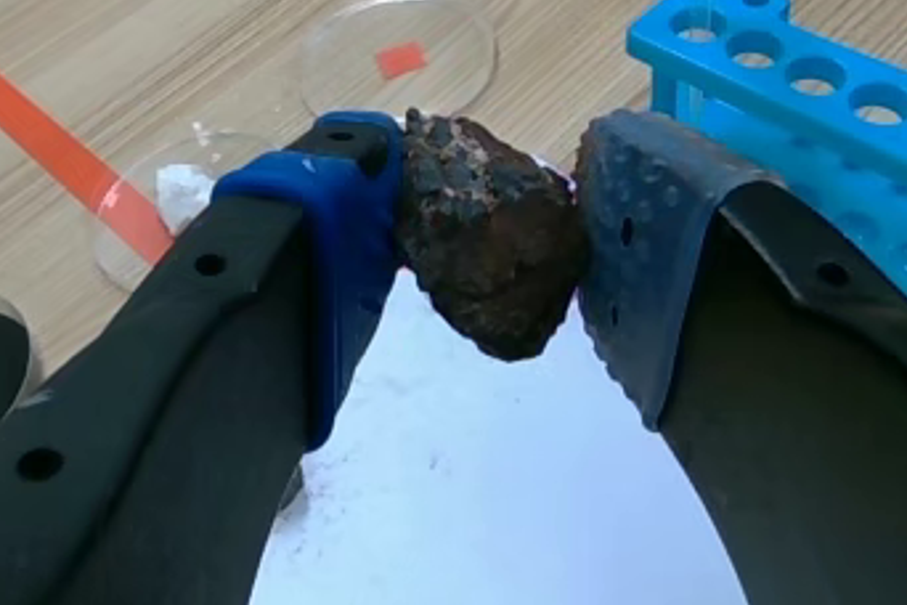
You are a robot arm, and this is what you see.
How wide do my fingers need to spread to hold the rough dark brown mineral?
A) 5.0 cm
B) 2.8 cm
B
